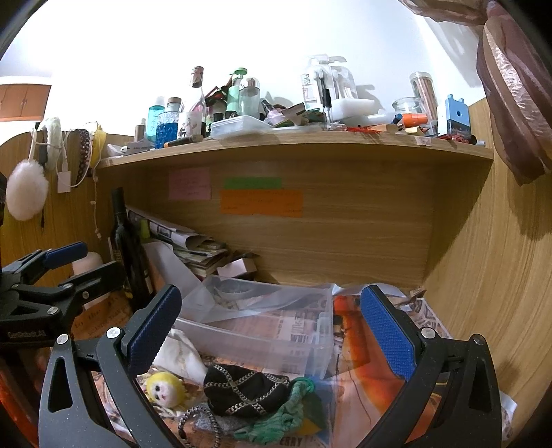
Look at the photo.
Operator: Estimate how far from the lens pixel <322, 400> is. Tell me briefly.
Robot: 21.2 cm.
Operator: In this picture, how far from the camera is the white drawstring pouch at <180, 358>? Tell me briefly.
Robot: The depth is 23.3 cm.
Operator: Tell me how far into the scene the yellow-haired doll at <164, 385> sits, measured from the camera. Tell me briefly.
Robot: Roughly 17.5 cm from the viewpoint.
